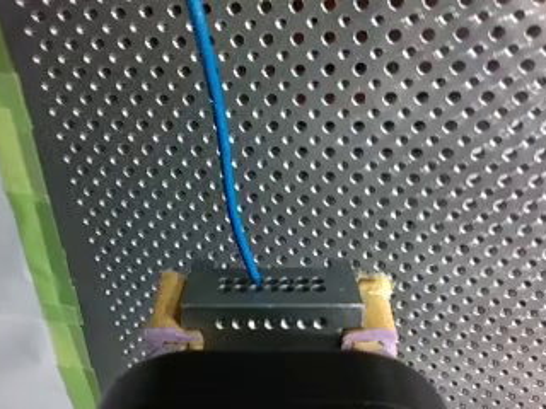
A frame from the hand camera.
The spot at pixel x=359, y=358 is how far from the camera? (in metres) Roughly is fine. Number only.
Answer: 0.08
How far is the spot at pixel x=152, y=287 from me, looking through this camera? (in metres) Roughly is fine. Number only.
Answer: 0.47
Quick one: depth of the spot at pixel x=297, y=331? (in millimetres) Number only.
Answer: 114
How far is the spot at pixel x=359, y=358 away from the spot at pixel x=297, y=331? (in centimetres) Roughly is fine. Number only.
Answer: 3
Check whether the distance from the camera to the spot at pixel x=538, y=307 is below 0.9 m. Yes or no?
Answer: yes
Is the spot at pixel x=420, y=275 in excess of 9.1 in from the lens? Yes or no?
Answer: yes
